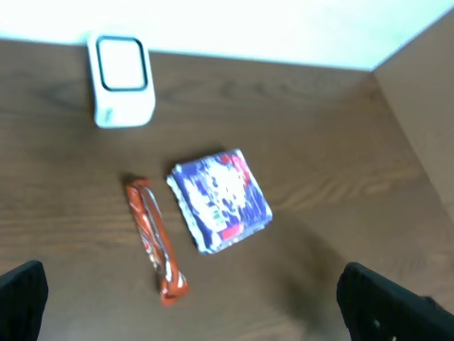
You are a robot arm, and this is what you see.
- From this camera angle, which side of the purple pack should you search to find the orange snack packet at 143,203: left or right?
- left
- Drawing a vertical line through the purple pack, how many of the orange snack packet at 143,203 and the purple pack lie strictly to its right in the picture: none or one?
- none
